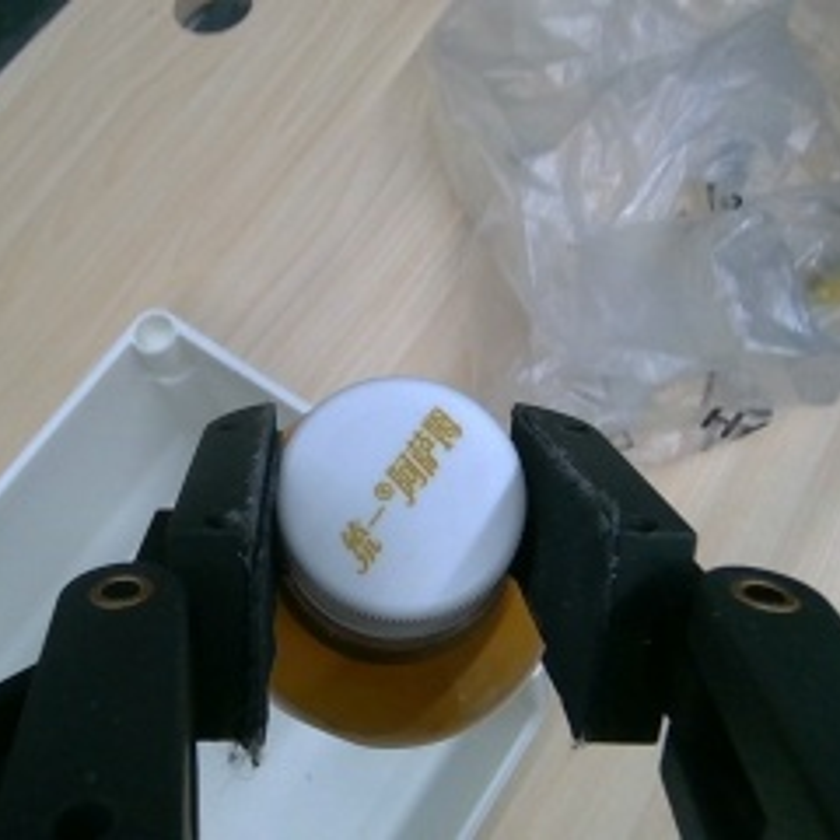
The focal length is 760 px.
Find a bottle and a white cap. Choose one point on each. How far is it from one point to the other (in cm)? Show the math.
Bottle: pixel (407, 638), depth ≈ 9.0 cm
White cap: pixel (397, 481), depth ≈ 8.9 cm
Offset in the image plane ≈ 1.9 cm
Depth offset = 9.0 − 8.9 = 0.1 cm
Straight-line distance = √(offset in the image plane² + depth offset²) = √(1.9² + 0.1²) = 1.9 cm
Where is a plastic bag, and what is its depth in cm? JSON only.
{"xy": [743, 180], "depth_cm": 33.6}
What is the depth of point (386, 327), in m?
0.378
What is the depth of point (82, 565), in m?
0.345
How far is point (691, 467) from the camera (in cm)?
34.0
